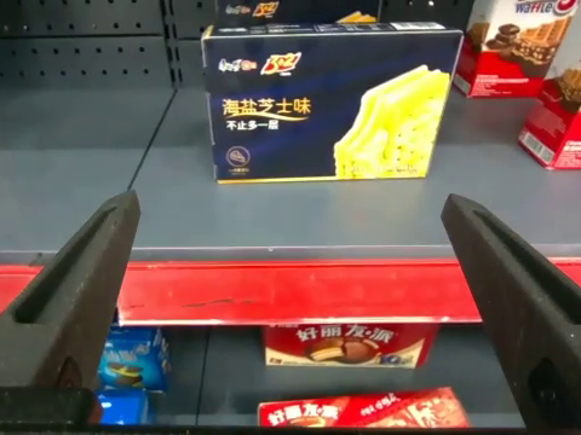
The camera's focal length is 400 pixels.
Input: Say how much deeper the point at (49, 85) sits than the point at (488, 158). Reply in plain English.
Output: Measured from the camera, the point at (49, 85) sits behind the point at (488, 158) by 0.11 metres.
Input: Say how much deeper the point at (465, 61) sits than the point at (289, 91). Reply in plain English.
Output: Measured from the camera, the point at (465, 61) sits behind the point at (289, 91) by 0.17 metres.
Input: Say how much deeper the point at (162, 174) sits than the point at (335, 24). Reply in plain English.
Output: Measured from the camera, the point at (162, 174) sits behind the point at (335, 24) by 0.04 metres.
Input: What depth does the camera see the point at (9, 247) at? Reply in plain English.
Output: The distance from the camera to the point at (9, 247) is 0.23 metres.
